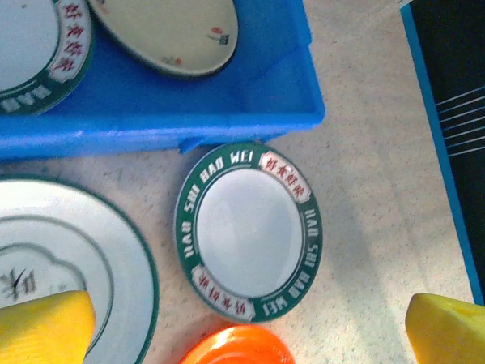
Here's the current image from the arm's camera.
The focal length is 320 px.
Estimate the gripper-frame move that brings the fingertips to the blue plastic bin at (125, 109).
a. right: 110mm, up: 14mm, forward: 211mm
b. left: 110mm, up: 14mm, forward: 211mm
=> b
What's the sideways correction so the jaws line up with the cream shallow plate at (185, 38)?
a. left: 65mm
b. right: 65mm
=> a
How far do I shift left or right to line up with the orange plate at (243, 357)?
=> Left: 5mm.
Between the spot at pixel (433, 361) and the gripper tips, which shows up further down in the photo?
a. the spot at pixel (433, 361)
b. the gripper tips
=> a
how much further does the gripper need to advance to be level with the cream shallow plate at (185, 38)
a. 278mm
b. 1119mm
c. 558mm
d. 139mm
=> a
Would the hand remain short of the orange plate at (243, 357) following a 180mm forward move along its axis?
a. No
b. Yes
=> a
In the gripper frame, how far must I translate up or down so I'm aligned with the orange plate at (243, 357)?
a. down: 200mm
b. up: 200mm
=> a
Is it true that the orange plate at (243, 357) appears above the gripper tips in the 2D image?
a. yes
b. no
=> b
